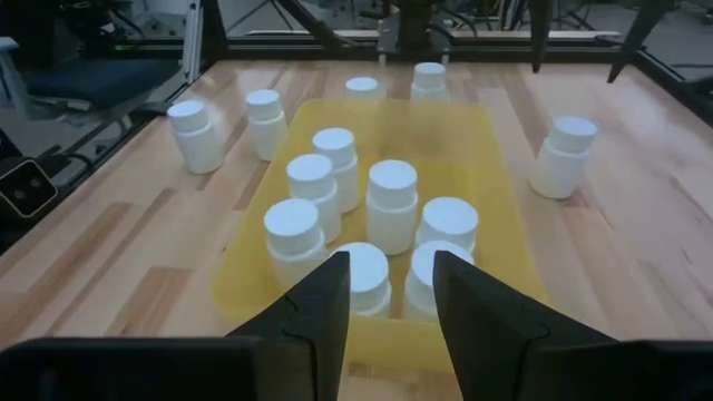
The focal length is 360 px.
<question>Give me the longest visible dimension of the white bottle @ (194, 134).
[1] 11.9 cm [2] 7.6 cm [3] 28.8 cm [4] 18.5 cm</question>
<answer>[2] 7.6 cm</answer>
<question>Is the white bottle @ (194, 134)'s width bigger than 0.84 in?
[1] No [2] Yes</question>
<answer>[2] Yes</answer>
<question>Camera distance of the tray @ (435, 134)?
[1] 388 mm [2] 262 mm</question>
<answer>[1] 388 mm</answer>
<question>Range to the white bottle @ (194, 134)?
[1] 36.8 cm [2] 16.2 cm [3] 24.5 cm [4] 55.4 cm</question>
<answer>[1] 36.8 cm</answer>
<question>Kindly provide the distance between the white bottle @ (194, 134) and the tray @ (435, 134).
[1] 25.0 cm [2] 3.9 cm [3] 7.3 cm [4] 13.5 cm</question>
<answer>[1] 25.0 cm</answer>
